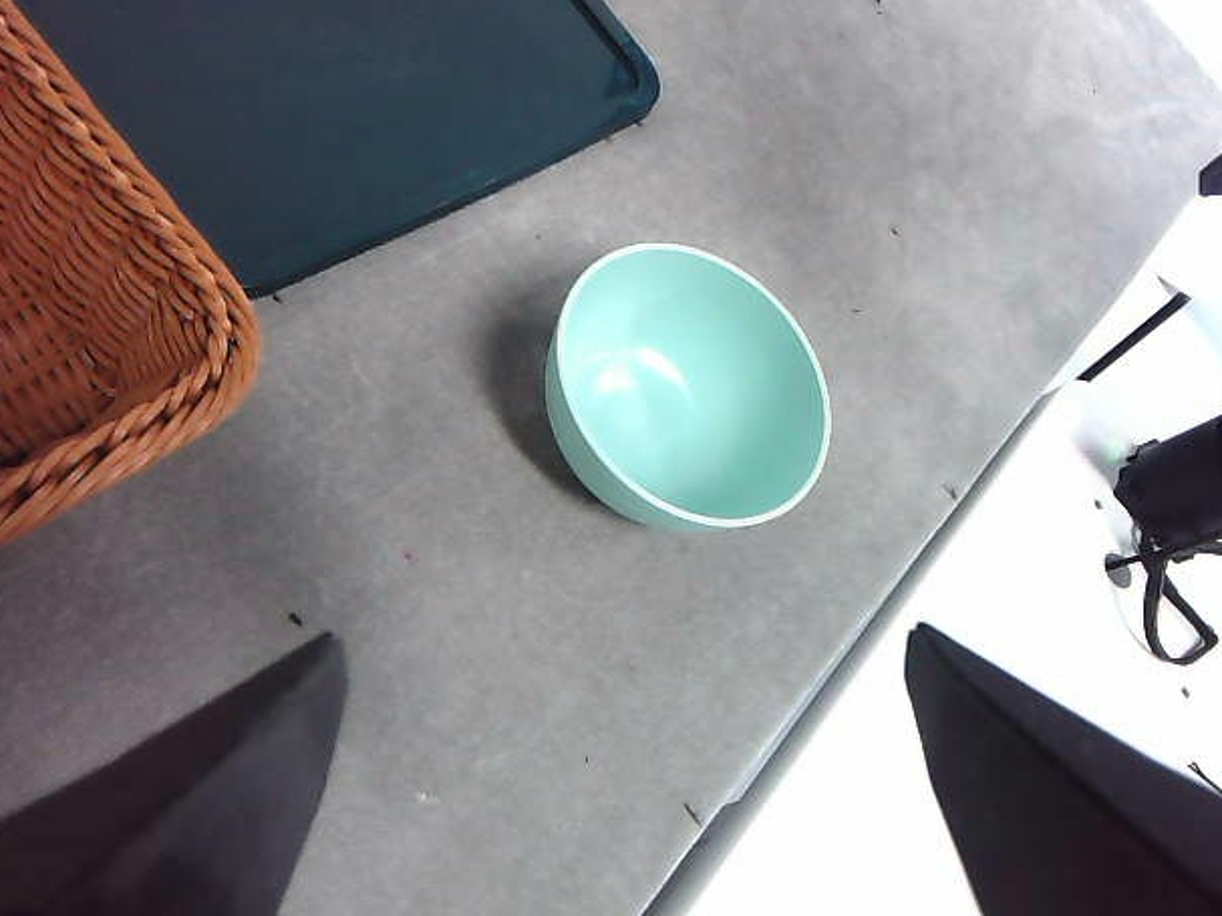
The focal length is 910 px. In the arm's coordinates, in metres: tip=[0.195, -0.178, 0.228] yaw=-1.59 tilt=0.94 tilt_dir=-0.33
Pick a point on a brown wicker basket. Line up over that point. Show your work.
Brown wicker basket: at (115, 341)
Spot straight below the gripper: (382, 831)
Offset right in the image ≈ -0.107 m
Offset up in the image ≈ 0.136 m
Image right, in the arm's axes = (cos(yaw), sin(yaw)) = (cos(-1.59), sin(-1.59)) = (-0.019, -1.000)
Image up, in the arm's axes = (-sin(yaw), cos(yaw)) = (1.000, -0.019)
Move = offset right * image right + offset up * image up = -0.107 * (-0.019, -1.000) + 0.136 * (1.000, -0.019) = (0.138, 0.104) m
Target = tip + move = (0.195, -0.178) + (0.138, 0.104) = (0.333, -0.074) m
Length of the move = sqrt(0.138^2 + 0.104^2) = 0.173 m
Lined up already (within 0.02 m)? 0.173 >= 0.02, so no
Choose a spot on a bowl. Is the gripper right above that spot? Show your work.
Bowl: at (687, 393)
Spot straight below the gripper: (382, 831)
Offset right in the image ≈ 0.110 m
Offset up in the image ≈ 0.182 m
Image right, in the arm's axes = (cos(yaw), sin(yaw)) = (cos(-1.59), sin(-1.59)) = (-0.019, -1.000)
Image up, in the arm's axes = (-sin(yaw), cos(yaw)) = (1.000, -0.019)
Move = offset right * image right + offset up * image up = 0.110 * (-0.019, -1.000) + 0.182 * (1.000, -0.019) = (0.180, -0.113) m
Target = tip + move = (0.195, -0.178) + (0.180, -0.113) = (0.375, -0.291) m
Length of the move = sqrt(0.180^2 + (-0.113)^2) = 0.213 m
Lined up (within 0.02 m)? 0.213 >= 0.02, so no
